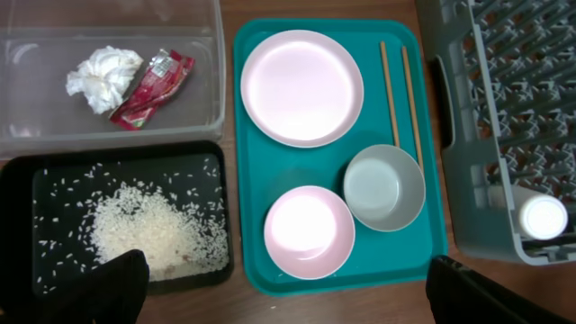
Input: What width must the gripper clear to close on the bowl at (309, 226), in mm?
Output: 120mm.
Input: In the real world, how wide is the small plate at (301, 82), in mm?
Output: 186mm.
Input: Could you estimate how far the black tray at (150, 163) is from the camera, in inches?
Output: 16.2in.
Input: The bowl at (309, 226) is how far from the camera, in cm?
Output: 41.8cm.
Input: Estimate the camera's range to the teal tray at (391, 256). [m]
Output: 0.439m.
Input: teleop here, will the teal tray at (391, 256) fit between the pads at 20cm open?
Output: No.
